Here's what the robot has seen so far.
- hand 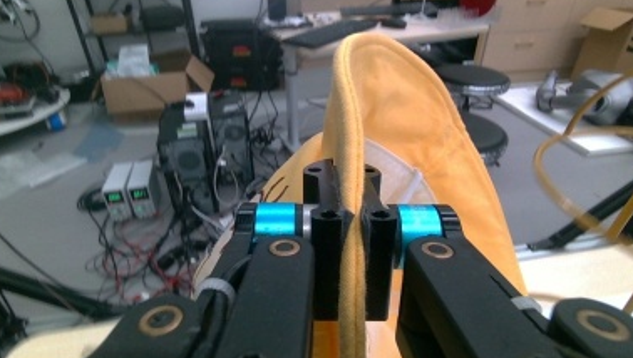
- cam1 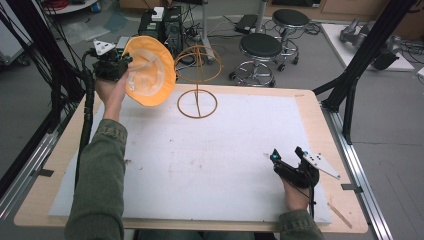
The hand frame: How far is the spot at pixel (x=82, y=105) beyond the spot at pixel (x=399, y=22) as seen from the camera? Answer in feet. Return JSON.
{"result_ft": 3.4}
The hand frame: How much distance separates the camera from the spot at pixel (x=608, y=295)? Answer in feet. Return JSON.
{"result_ft": 1.2}
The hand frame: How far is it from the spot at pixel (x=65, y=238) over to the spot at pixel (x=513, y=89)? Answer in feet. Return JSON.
{"result_ft": 9.0}
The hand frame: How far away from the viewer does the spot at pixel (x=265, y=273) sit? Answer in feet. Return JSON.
{"result_ft": 0.2}
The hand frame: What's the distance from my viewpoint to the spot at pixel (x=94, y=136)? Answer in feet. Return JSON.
{"result_ft": 6.8}
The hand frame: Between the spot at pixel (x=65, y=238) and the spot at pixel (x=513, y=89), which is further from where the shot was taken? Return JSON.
{"result": "spot at pixel (x=513, y=89)"}
